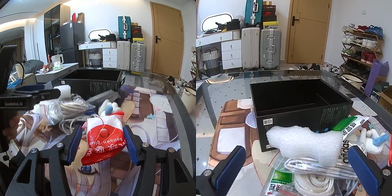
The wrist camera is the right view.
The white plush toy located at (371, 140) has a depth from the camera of one hundred fifty-six millimetres.
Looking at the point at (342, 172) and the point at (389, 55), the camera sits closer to the point at (342, 172).
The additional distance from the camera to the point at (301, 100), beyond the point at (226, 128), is seventy-five millimetres.
